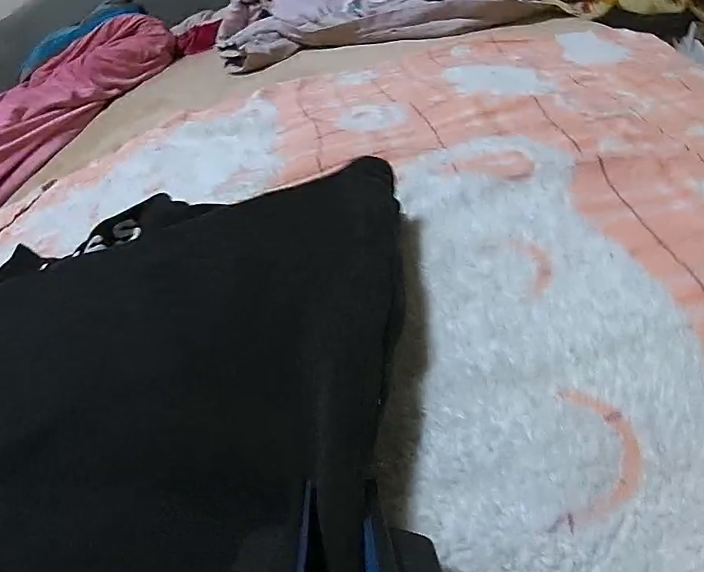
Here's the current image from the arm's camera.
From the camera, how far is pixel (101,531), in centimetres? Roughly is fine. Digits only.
12
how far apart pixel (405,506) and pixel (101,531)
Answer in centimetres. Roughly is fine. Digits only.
10
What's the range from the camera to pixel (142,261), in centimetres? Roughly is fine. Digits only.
23
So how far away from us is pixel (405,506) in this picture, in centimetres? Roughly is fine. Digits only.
12
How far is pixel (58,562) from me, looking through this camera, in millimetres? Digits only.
118
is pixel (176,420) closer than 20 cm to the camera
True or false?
True.
